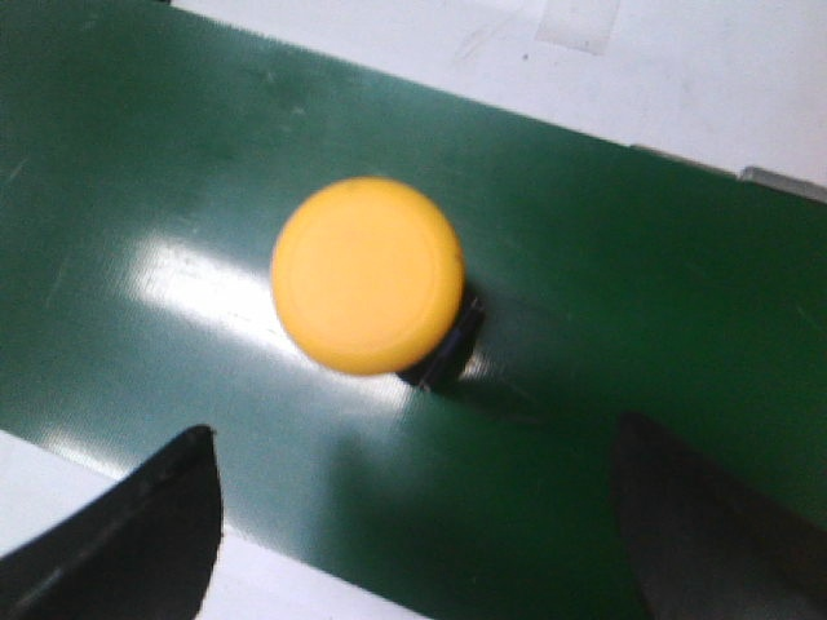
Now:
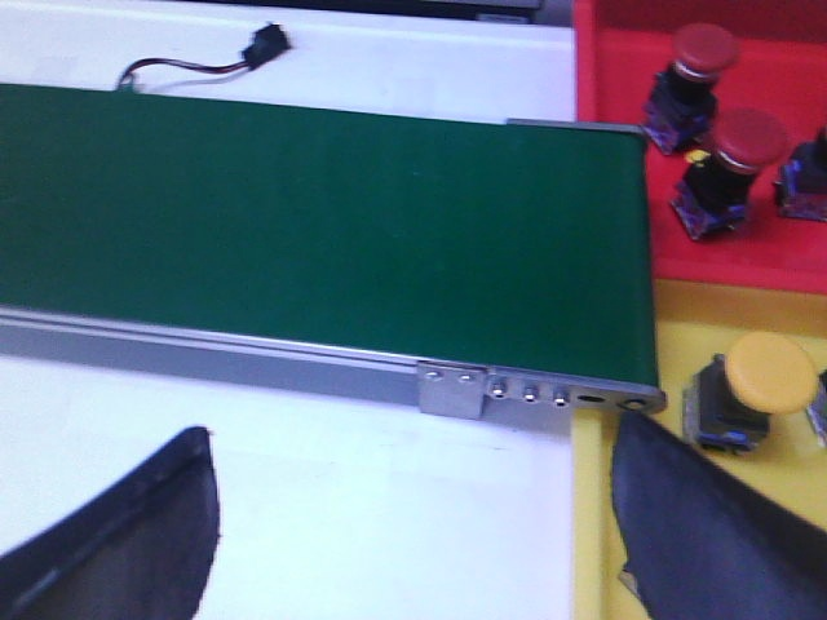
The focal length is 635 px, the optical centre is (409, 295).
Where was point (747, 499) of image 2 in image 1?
on the gripper
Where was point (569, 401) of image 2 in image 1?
out of view
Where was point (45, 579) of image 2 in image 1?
on the gripper
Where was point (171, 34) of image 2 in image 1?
out of view
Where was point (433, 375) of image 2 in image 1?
out of view
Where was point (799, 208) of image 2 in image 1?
out of view
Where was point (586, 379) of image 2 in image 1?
out of view
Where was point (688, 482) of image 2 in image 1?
on the gripper
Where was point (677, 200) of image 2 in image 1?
out of view
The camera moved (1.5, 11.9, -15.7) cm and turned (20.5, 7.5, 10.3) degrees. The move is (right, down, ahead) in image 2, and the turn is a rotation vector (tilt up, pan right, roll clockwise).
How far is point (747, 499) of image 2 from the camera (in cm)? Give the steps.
In image 1: it moves with the camera, so can't triangulate
Estimated depth ≈ 8.3 cm
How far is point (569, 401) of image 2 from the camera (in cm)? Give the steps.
In image 1: out of view, so can't triangulate
Estimated depth ≈ 30.1 cm
